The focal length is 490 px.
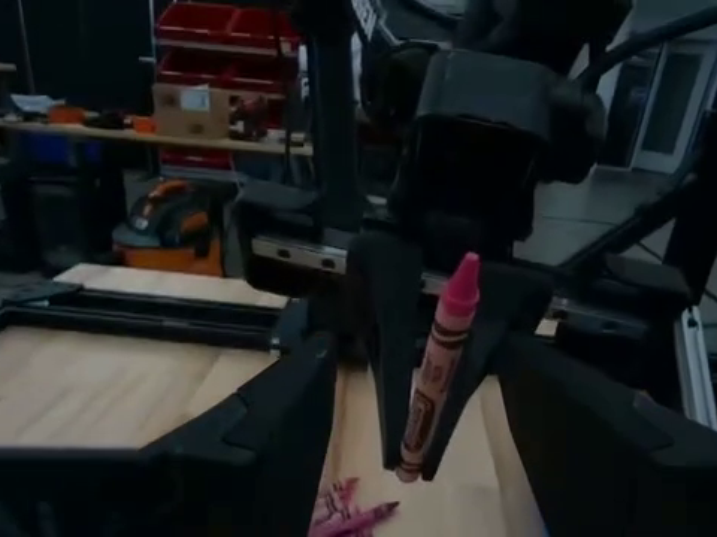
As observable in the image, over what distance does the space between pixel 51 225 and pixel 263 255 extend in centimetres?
276.9

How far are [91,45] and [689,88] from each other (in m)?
5.573

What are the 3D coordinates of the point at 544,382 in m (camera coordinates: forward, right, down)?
(0.082, 0.032, 0.020)

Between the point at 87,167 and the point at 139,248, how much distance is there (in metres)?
1.051

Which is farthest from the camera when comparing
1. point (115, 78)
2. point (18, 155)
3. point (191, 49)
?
point (115, 78)

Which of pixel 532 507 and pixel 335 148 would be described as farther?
pixel 335 148

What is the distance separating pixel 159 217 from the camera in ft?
6.747

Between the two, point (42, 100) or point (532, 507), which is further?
point (42, 100)

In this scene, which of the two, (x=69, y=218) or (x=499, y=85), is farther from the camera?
(x=69, y=218)

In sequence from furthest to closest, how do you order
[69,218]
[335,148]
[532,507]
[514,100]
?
[69,218] > [335,148] > [532,507] > [514,100]

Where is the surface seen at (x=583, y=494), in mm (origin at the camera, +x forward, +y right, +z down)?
(71, 34, 34)

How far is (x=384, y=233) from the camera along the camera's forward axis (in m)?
0.203

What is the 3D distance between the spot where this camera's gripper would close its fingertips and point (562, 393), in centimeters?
3.8

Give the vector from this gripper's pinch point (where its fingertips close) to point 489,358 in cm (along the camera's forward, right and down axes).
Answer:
(6.2, 3.2, 1.2)

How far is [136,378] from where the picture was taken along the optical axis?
0.483m

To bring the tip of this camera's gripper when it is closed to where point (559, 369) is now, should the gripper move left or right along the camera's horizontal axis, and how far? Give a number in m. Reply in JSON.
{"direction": "right", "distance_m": 0.021}

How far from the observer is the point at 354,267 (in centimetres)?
19.3

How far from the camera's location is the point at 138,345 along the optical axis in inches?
21.16

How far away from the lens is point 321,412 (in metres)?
0.088

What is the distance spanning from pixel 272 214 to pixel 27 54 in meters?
4.931

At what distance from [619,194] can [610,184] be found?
234 mm

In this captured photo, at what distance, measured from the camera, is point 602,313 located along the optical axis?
200 mm

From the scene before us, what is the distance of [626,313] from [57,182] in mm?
2878

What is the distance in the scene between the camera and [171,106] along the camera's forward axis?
2.413 m

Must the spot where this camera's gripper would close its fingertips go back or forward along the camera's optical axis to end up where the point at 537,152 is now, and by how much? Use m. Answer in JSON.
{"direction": "forward", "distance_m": 0.064}

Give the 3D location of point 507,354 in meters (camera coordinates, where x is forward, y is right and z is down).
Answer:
(0.100, 0.031, 0.018)

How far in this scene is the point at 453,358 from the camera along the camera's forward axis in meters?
0.116
